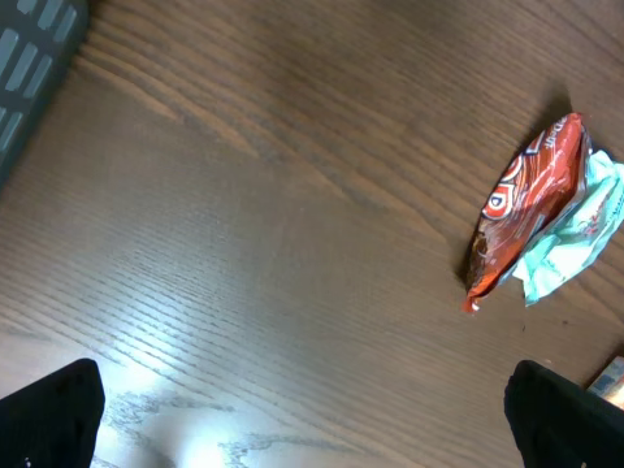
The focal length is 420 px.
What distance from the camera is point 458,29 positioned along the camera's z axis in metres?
0.32

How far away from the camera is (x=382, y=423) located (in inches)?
13.46

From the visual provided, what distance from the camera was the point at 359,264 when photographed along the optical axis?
32.8 cm

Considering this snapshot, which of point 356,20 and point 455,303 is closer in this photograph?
point 356,20

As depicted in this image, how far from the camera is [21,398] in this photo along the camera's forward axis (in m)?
0.07

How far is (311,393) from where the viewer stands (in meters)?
0.33

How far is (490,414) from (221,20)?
0.38 metres

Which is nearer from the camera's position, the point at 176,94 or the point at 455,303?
the point at 176,94

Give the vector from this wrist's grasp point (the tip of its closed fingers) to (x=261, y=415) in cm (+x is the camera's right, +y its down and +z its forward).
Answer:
(-3.6, 10.8, 23.2)

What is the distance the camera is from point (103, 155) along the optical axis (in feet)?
0.97

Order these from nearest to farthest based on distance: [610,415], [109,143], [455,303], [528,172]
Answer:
[610,415], [109,143], [528,172], [455,303]

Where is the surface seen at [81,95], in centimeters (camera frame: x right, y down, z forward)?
(-16.2, -9.7, 29.0)

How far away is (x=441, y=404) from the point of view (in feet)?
1.14

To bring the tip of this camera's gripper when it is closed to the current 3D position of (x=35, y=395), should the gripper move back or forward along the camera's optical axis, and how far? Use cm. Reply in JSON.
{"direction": "back", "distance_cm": 2.2}

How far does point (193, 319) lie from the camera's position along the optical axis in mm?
314

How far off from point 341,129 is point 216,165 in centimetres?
9.6

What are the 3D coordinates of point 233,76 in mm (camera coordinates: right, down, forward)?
(-57, -114, 303)

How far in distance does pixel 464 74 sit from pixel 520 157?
0.08 metres

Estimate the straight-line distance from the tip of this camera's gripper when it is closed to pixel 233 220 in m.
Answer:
0.23

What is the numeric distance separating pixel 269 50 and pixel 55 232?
0.20 metres

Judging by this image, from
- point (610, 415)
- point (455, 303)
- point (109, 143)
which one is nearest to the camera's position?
point (610, 415)

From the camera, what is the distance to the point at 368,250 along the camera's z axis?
0.33 m

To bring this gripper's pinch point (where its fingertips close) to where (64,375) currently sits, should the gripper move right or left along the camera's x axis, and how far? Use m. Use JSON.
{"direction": "left", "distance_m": 0.046}

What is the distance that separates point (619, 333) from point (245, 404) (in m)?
0.32

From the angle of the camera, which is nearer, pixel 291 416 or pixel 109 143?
pixel 109 143

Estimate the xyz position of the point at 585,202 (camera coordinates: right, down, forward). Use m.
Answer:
(0.198, -0.023, 0.307)

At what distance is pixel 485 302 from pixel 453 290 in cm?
3.0
